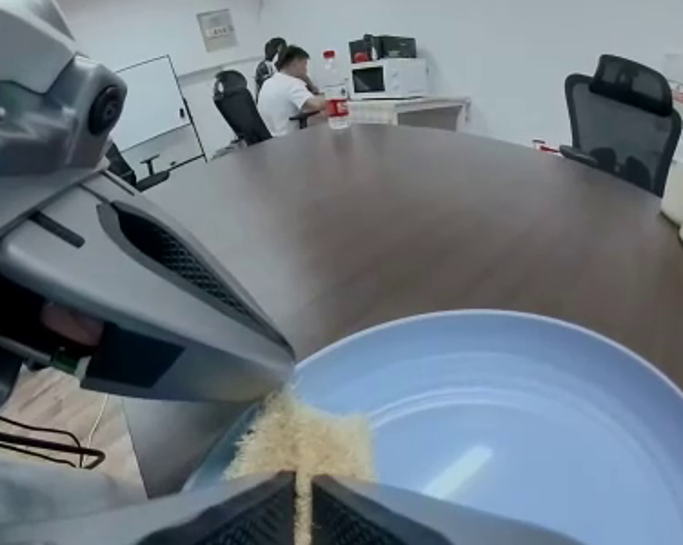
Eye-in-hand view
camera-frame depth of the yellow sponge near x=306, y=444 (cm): 10.3
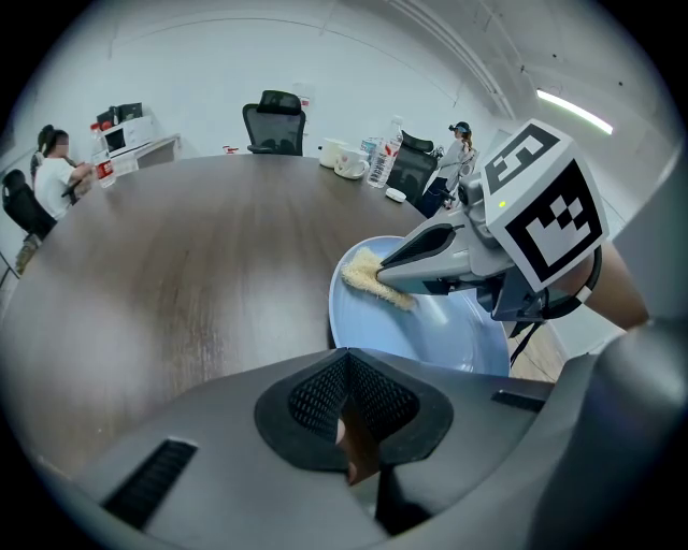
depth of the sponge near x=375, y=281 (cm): 17.9
